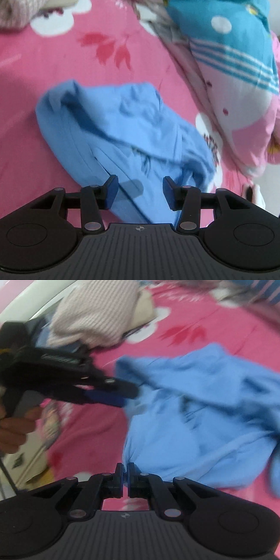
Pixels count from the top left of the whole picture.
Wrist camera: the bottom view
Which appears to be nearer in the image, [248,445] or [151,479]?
[151,479]

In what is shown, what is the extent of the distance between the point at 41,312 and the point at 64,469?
829 millimetres

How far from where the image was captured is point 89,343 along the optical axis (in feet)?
1.307

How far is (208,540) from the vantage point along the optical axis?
0.130 ft

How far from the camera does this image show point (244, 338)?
0.890ft

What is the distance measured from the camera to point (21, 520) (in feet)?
0.132

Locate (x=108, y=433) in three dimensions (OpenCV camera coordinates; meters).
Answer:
(-0.059, 0.024, 0.295)

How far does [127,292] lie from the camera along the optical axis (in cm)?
36.1

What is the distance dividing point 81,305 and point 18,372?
0.350m

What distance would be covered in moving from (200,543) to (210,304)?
54.7cm

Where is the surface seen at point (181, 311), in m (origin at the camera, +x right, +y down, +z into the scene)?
(0.132, -0.325, 0.394)

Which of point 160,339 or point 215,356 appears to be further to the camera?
point 160,339

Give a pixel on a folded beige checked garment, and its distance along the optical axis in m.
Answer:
(96, 318), 0.350 m

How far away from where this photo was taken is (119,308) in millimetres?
363

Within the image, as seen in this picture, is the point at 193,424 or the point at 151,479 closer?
the point at 151,479

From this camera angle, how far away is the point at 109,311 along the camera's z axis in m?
0.354

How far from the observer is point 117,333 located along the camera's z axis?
39.0 cm

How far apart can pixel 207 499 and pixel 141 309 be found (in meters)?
0.497
